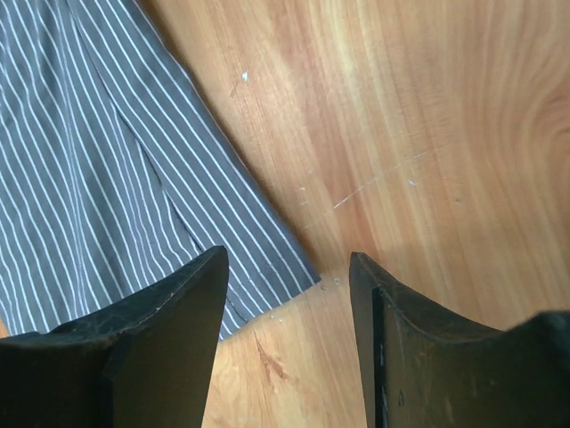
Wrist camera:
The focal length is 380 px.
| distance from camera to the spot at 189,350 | 0.101m |
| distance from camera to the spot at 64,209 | 0.229m |
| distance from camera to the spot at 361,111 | 0.161m |
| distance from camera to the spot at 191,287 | 0.105m |
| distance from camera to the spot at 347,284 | 0.177m |
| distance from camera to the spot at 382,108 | 0.158m |
